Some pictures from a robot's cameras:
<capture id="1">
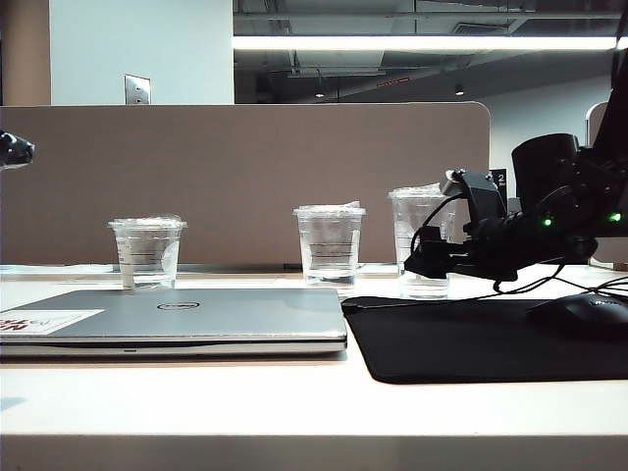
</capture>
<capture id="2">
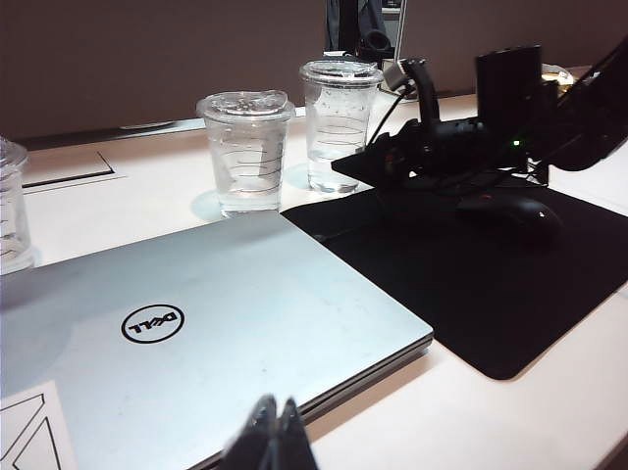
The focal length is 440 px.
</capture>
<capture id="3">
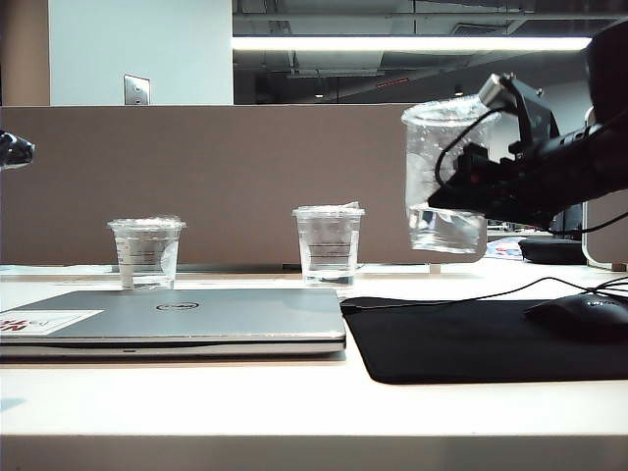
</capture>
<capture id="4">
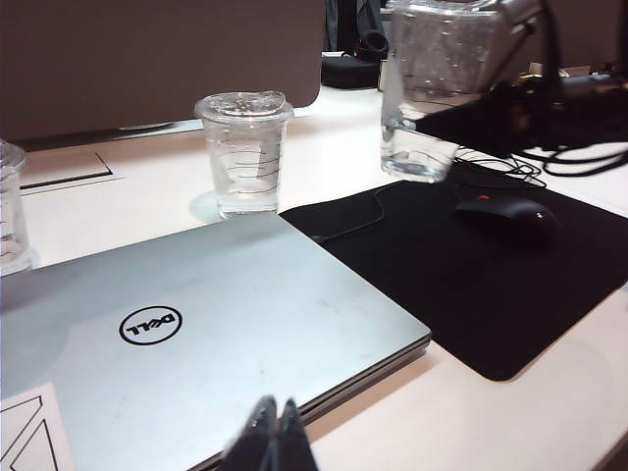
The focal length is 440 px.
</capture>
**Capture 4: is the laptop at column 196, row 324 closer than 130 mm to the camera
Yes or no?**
no

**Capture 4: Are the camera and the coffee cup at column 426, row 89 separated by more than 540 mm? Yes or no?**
no

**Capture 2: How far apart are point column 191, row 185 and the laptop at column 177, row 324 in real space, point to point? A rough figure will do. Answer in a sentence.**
The real-world distance between point column 191, row 185 and the laptop at column 177, row 324 is approximately 291 mm.

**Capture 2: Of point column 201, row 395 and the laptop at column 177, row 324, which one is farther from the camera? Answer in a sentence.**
Of the laptop at column 177, row 324 and point column 201, row 395, the one with the larger depth is the laptop at column 177, row 324.

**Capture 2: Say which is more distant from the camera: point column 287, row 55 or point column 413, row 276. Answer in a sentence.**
Out of point column 287, row 55 and point column 413, row 276, the one further from the camera is point column 287, row 55.

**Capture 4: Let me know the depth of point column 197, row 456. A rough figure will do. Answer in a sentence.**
The picture puts point column 197, row 456 at a depth of 228 mm.

